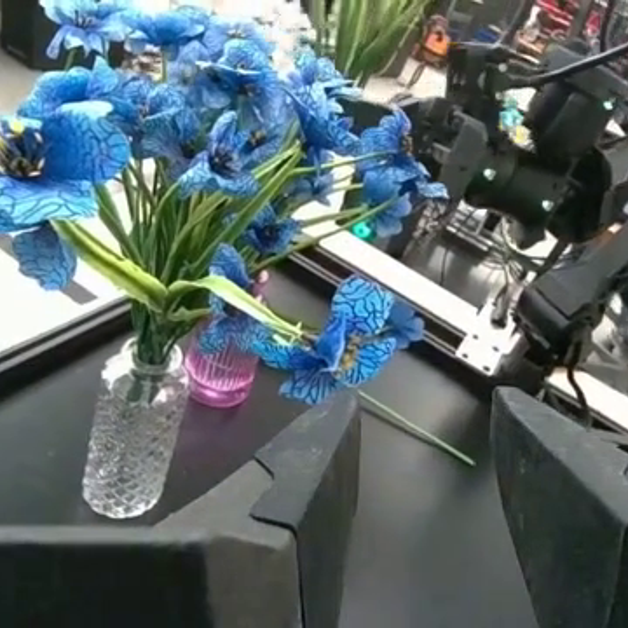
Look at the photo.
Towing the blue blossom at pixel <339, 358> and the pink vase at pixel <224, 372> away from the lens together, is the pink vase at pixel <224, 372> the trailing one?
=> No
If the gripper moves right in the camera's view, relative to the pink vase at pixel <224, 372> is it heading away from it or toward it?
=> Away from it
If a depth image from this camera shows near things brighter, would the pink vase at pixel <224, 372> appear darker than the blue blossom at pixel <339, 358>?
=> Yes
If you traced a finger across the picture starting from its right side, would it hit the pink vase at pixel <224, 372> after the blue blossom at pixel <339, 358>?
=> Yes
